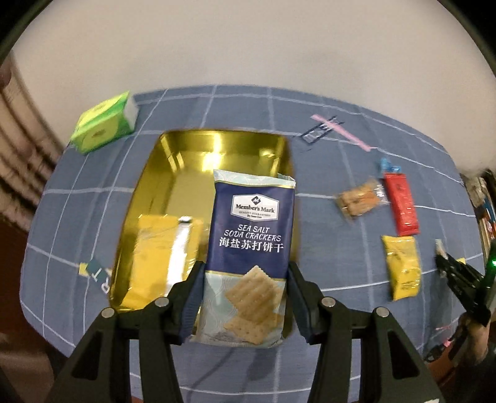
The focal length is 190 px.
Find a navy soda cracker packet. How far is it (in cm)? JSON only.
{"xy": [243, 305], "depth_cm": 10.0}
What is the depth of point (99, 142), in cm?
27.2
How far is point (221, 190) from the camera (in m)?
0.123
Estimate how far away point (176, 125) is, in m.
0.305
